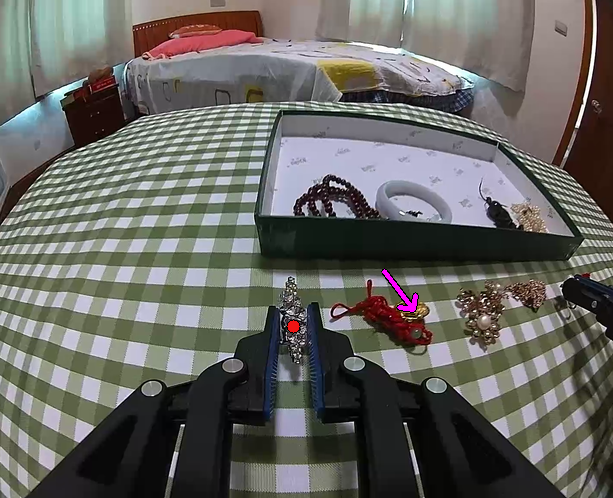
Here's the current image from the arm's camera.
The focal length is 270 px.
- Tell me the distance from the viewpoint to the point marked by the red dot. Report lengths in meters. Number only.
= 0.125
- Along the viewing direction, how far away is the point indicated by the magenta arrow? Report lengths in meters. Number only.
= 0.143
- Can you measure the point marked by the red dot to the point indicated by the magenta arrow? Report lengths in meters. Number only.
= 0.071
